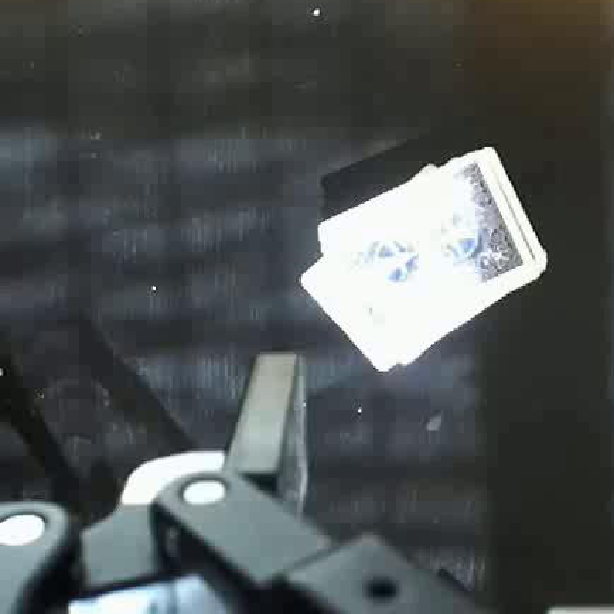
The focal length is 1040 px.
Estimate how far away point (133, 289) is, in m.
0.53
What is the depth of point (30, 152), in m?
0.52
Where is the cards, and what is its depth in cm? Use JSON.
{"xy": [422, 263], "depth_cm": 51.0}
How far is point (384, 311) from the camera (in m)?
0.52
